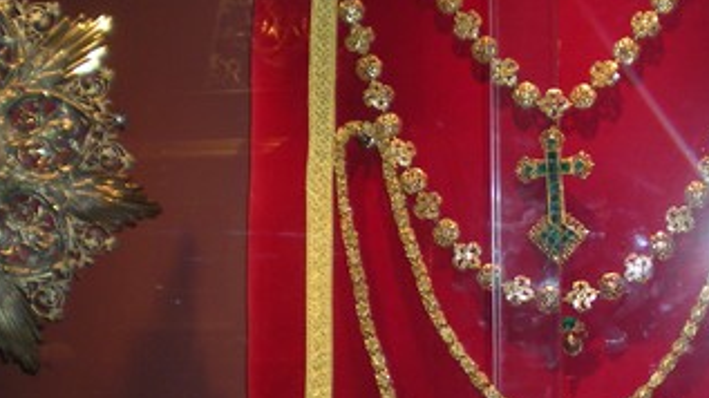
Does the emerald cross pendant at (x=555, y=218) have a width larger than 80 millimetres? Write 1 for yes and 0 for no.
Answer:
0
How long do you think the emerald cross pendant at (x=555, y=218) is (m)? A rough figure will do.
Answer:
0.08 metres
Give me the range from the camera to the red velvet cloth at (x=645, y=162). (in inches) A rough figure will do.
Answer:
52 inches
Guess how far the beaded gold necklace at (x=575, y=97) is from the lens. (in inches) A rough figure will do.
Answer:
52 inches
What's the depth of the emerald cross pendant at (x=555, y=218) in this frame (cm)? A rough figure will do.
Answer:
128 centimetres
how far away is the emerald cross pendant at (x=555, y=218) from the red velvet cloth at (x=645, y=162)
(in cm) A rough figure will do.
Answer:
8 centimetres
